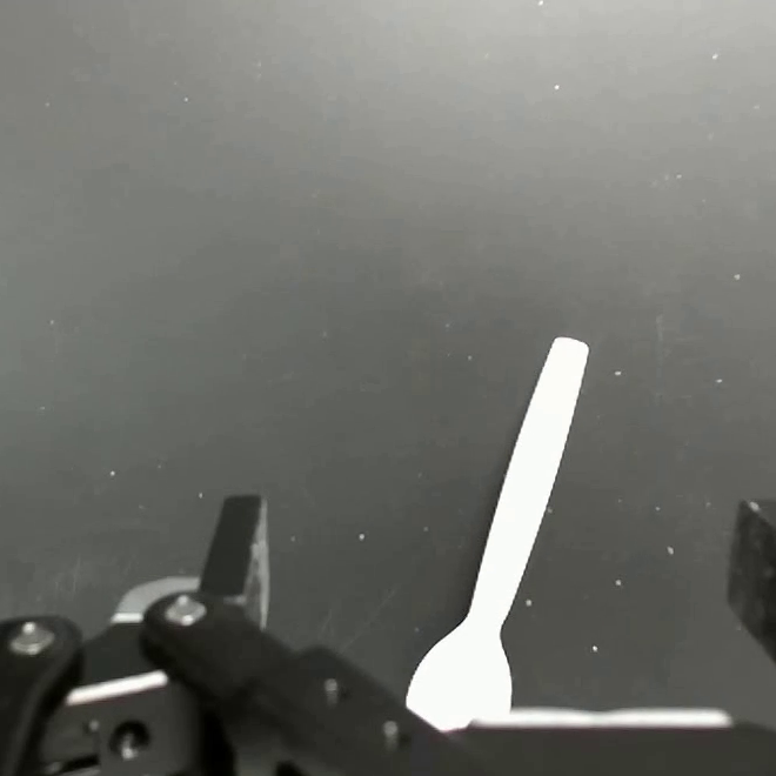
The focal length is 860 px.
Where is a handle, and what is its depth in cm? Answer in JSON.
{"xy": [553, 403], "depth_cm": 25.7}
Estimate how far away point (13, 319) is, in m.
0.27
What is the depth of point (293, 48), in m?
0.24
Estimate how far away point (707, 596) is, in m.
0.27
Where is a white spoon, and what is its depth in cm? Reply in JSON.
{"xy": [463, 683], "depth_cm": 27.6}
